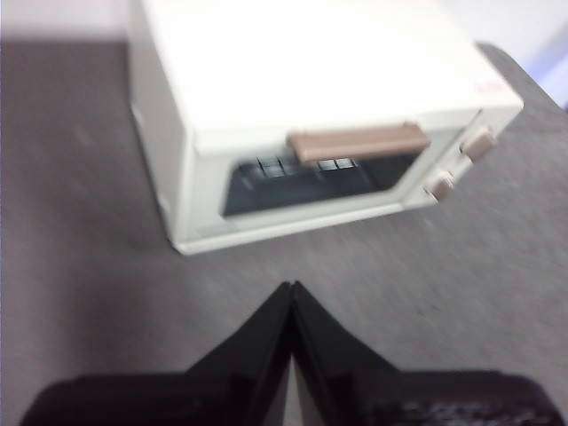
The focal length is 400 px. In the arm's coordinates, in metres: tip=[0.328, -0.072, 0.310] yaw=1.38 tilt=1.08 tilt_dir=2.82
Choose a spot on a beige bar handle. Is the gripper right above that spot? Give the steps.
Beige bar handle: pixel (356, 144)
Going straight down, the gripper lands: below the image
Offset right in the image ≈ 0.079 m
Offset up in the image ≈ 0.211 m
Image right, in the arm's axes = (cos(yaw), sin(yaw)) = (cos(1.38), sin(1.38)) = (0.190, 0.982)
Image up, in the arm's axes = (-sin(yaw), cos(yaw)) = (-0.982, 0.190)
Move = offset right × image right + offset up × image up = 0.079 × (0.190, 0.982) + 0.211 × (-0.982, 0.190) = (-0.192, 0.118) m
New position = tip + move = (0.328, -0.072) + (-0.192, 0.118) = (0.136, 0.046) m
Length of the move = √((-0.192)² + 0.118²) = 0.225 m
Lined up (within 0.02 m)? 0.225 ≥ 0.02, so no
